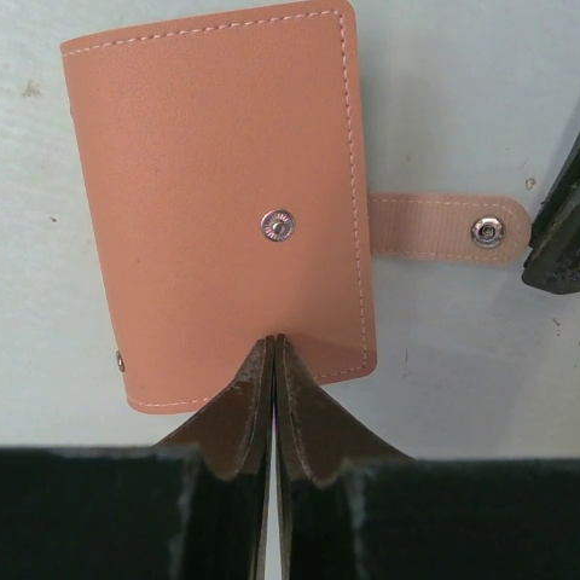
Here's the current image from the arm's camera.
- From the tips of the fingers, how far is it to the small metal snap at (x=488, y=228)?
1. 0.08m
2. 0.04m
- 1.
